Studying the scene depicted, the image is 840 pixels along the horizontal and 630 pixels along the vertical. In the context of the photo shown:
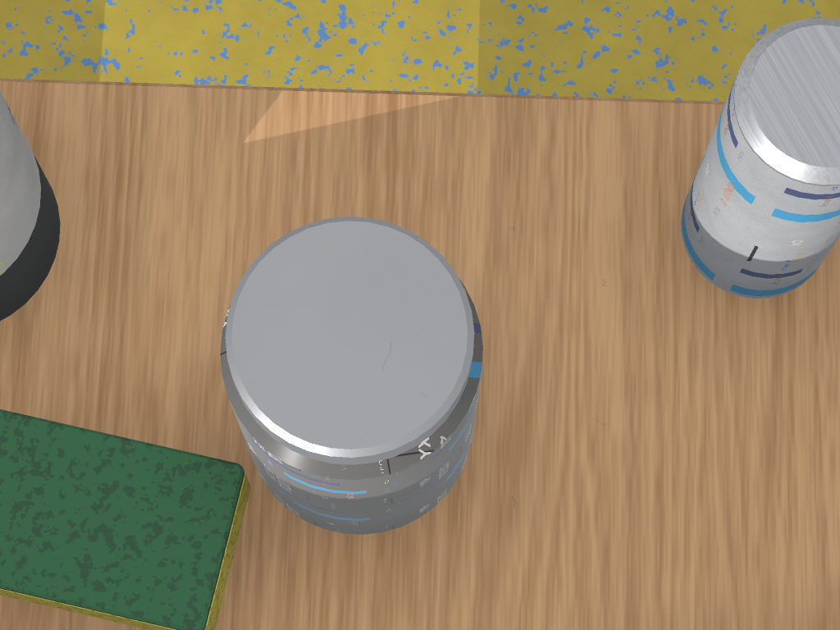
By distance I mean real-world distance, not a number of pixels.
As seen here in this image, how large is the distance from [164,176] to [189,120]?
0.075ft

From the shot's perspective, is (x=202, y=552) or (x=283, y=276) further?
(x=202, y=552)

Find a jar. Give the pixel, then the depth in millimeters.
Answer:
[353, 372], 590 millimeters

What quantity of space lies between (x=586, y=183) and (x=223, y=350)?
186 mm

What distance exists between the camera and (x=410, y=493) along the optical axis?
648 millimetres

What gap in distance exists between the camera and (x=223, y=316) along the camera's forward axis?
28.66 inches

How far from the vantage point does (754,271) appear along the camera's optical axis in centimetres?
69.6

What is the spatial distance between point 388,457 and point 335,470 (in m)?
0.02

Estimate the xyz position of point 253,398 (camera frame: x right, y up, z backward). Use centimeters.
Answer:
(-4.8, -2.4, -58.7)

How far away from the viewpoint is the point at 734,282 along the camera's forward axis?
0.71 meters

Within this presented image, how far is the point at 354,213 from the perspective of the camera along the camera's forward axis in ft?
2.42

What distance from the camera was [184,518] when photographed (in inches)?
26.59

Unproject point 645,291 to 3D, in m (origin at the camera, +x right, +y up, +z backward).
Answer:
(0.080, 0.008, -0.731)

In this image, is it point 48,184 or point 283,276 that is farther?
point 48,184

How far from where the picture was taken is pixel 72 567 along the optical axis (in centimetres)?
67.1

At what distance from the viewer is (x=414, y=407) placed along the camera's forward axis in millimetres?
587

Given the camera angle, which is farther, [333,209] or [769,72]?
[333,209]

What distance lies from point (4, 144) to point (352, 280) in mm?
123
